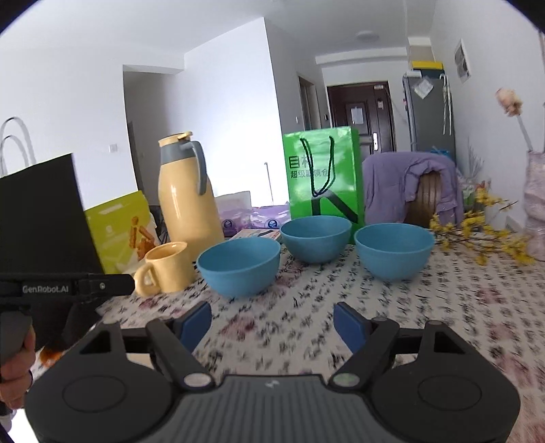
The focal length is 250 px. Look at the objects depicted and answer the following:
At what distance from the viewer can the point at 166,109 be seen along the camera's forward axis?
322.9 cm

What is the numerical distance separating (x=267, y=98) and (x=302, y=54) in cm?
160.2

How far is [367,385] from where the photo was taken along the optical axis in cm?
5.6

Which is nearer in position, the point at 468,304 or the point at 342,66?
the point at 468,304

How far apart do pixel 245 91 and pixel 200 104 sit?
74.1cm

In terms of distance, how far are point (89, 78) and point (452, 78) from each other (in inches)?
152.28

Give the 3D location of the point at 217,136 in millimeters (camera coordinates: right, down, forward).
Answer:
(-732, -1439, 3042)

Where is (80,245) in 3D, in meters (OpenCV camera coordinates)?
(-0.394, -0.001, 0.407)

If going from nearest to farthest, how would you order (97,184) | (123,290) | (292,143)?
(123,290)
(292,143)
(97,184)

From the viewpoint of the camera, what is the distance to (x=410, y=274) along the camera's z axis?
0.371 metres

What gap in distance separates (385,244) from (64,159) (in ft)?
2.216

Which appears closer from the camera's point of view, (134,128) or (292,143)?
(292,143)

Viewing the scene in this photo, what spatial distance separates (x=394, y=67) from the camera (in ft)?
11.083

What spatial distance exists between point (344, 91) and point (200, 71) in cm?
273.4

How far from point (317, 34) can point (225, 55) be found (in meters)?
1.444

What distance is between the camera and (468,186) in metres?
1.463

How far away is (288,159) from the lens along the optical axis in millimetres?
586

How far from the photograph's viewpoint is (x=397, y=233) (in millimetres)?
463

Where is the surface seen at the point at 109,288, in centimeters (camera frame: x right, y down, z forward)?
(-13.5, 3.4, 17.4)

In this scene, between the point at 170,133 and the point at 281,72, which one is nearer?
the point at 281,72

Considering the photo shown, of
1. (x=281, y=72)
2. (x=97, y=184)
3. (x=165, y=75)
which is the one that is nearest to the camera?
(x=97, y=184)

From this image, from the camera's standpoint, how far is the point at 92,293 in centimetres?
15.7

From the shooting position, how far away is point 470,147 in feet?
5.508
